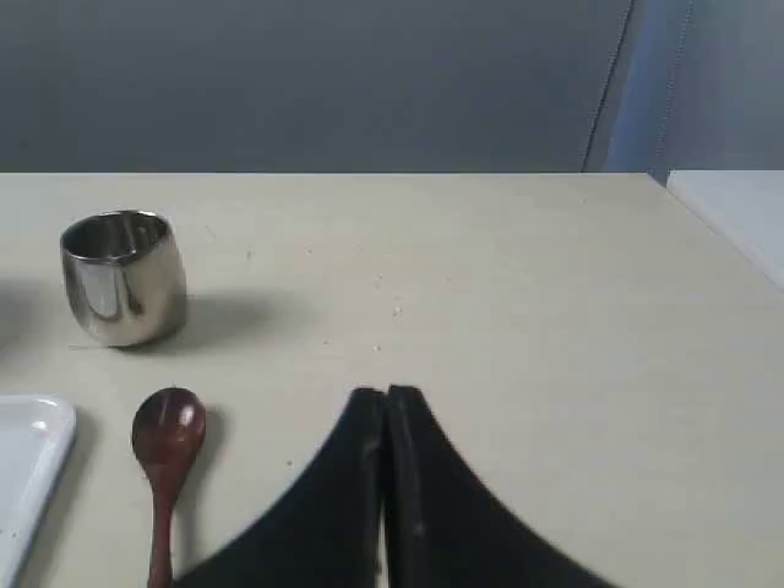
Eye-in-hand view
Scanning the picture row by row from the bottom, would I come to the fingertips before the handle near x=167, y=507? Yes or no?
No.
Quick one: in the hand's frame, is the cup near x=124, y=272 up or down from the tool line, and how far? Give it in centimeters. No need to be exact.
6 centimeters down.
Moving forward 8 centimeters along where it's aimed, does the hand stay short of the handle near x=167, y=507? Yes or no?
Yes.
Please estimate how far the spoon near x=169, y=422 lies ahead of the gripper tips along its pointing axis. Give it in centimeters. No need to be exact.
19 centimeters.
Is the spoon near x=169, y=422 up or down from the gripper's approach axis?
Down.
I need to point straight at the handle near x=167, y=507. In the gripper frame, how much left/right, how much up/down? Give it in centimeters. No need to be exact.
11 centimeters to the left; 14 centimeters down.
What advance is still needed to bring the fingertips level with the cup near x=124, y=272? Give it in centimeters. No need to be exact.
25 centimeters.
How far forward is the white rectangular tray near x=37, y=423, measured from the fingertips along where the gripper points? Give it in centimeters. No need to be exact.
20 centimeters.
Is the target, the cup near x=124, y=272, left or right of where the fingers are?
Left.
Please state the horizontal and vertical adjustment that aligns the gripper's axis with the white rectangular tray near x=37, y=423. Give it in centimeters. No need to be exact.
20 centimeters to the left; 13 centimeters down.
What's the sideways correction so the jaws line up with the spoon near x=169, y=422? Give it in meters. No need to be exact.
0.12 meters to the left.
